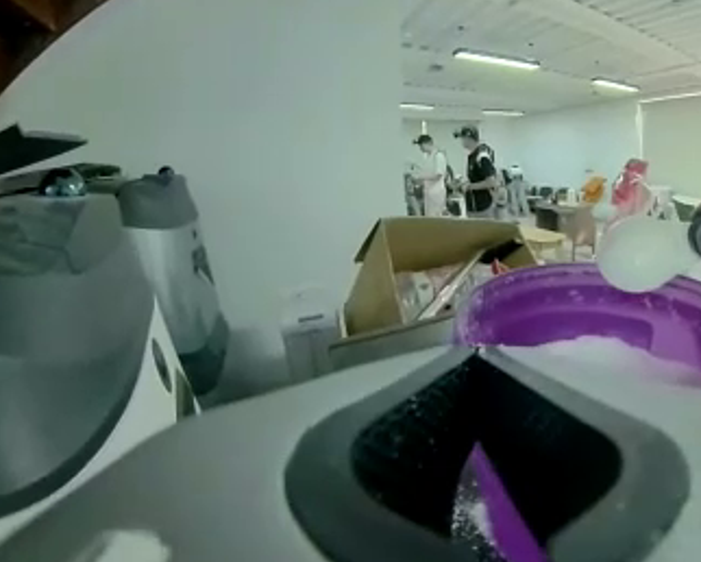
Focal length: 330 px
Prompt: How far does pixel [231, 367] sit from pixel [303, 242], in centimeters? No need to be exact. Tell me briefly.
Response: Taking depth into account, pixel [303, 242] and pixel [231, 367] are 56 centimeters apart.

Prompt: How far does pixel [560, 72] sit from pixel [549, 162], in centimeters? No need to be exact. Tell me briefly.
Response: Taking depth into account, pixel [549, 162] and pixel [560, 72] are 144 centimeters apart.

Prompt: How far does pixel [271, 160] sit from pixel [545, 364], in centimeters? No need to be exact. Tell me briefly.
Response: Taking depth into account, pixel [545, 364] and pixel [271, 160] are 126 centimeters apart.

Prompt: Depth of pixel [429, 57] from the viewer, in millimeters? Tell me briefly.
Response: The range from the camera to pixel [429, 57] is 3221 millimeters.

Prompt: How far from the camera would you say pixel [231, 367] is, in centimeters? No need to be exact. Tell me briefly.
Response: The camera sees pixel [231, 367] at a depth of 137 centimeters.

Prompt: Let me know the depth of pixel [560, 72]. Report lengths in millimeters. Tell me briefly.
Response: The depth of pixel [560, 72] is 3191 millimeters.

